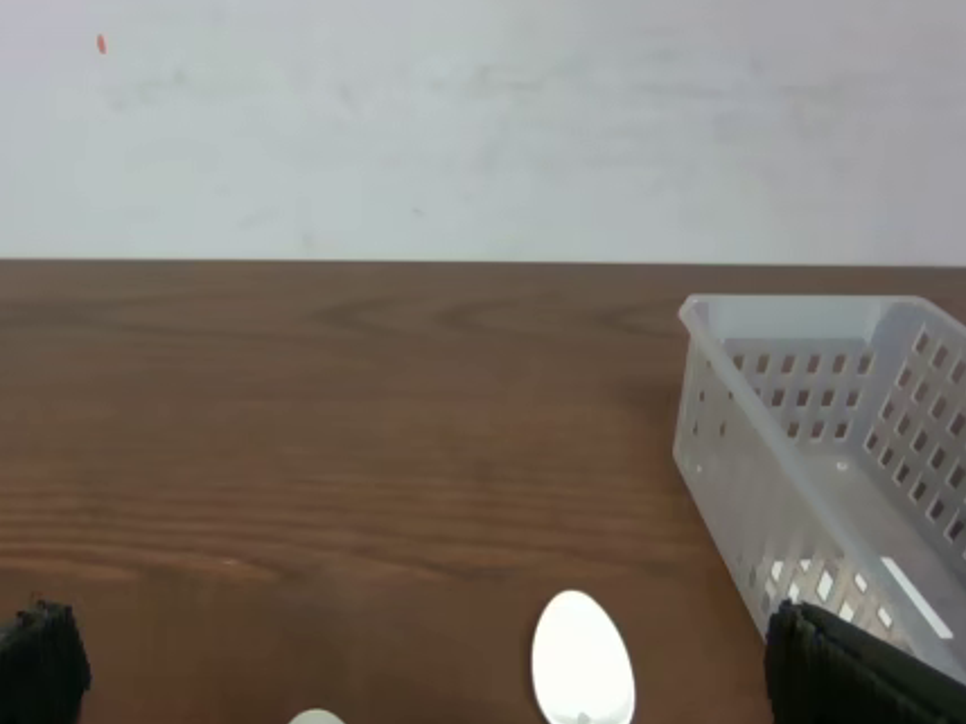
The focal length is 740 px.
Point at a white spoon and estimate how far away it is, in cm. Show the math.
Location: (583, 684)
Edge pixels: (536, 690), (633, 690)
Span in pixels = 633 - 536 = 97 px
Real span ≈ 3.5 cm
Distance from the camera = focal length × real span / span in pixels = 740 × 3.5 / 97 = 26.7 cm
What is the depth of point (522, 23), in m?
0.508
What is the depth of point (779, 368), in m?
0.376
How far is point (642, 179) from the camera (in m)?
0.575
